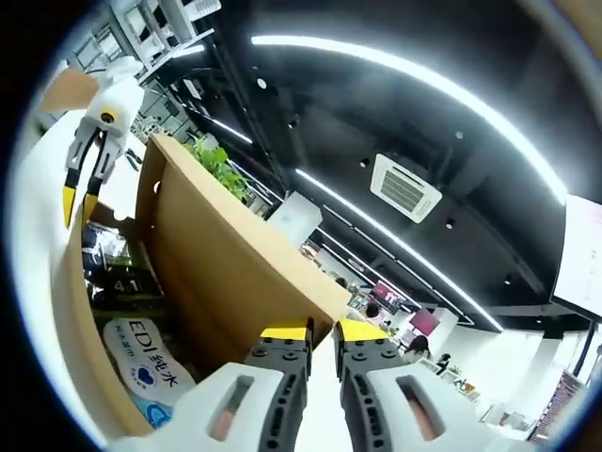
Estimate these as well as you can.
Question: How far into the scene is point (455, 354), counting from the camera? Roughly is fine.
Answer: 3.23 m

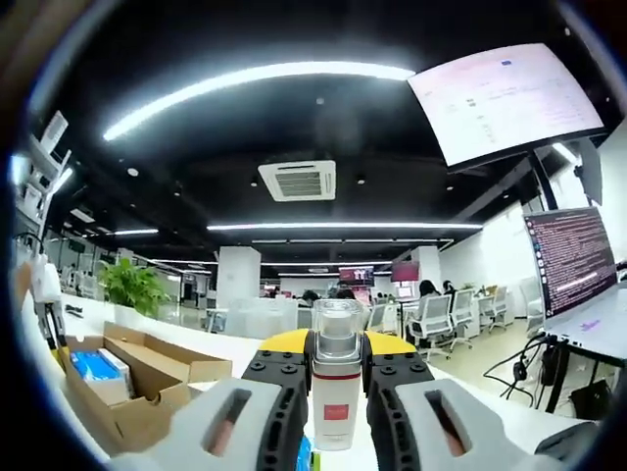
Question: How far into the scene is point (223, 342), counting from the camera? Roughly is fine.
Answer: 0.81 m

